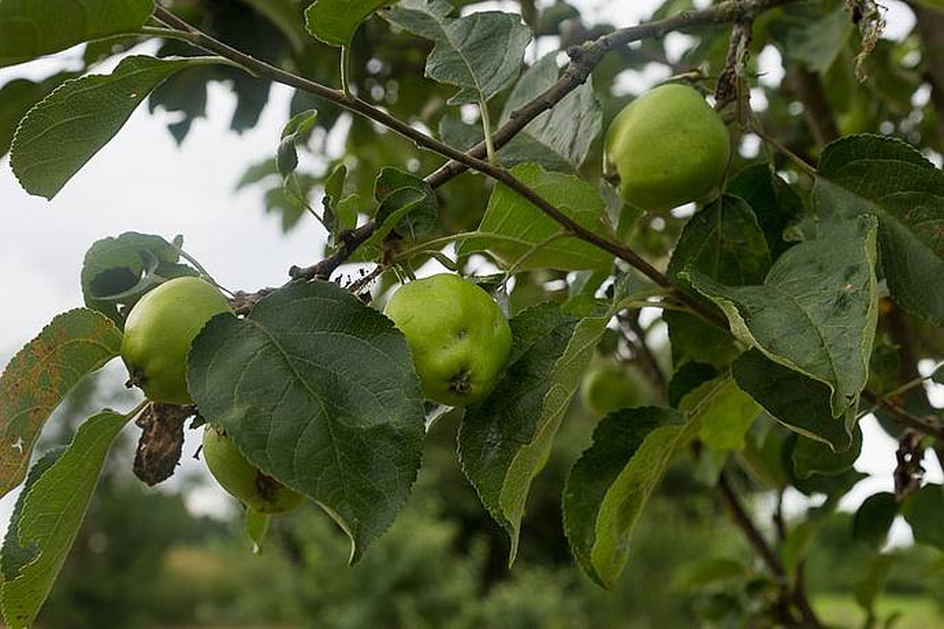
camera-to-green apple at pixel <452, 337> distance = 28.4 inches
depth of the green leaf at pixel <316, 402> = 27.1 inches
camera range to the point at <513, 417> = 29.3 inches
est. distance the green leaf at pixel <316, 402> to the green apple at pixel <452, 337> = 2.8 inches
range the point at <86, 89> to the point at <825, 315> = 13.6 inches
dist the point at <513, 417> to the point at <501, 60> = 7.5 inches
